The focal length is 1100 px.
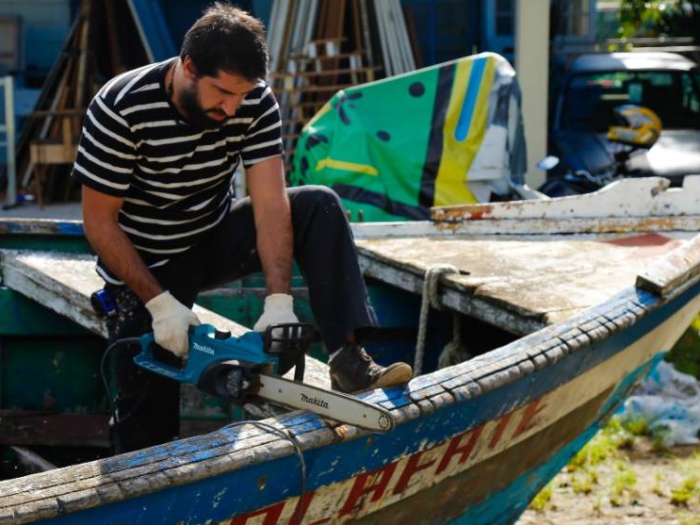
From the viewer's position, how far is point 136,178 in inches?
129

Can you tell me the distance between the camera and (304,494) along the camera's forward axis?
2704 mm

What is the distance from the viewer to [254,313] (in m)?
4.77

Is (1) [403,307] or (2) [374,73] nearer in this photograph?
(1) [403,307]

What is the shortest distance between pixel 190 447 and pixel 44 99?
10.00m

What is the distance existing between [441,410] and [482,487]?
806mm

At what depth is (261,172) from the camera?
11.1 feet

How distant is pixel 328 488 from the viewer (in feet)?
9.15

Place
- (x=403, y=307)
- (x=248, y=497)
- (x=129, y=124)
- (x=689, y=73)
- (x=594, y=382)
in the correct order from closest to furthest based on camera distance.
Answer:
(x=248, y=497) → (x=129, y=124) → (x=594, y=382) → (x=403, y=307) → (x=689, y=73)

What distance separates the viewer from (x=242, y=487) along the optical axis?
2.53m

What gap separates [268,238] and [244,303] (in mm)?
1509

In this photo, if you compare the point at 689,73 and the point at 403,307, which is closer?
the point at 403,307

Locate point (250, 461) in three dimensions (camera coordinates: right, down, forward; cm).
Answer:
(-23, 45, 250)

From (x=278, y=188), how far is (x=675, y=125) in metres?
7.18

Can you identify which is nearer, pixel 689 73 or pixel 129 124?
pixel 129 124

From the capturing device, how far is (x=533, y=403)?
12.0 feet

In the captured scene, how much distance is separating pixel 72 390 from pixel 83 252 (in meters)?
0.70

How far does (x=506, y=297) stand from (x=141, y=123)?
1.79m

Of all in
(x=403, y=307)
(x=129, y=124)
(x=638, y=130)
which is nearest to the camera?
(x=129, y=124)

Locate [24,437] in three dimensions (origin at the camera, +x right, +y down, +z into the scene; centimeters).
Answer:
(-129, 70, 437)

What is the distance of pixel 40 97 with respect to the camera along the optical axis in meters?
11.7

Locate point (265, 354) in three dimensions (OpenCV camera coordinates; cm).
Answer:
(-22, 24, 290)

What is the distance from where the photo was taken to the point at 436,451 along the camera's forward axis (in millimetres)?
3171
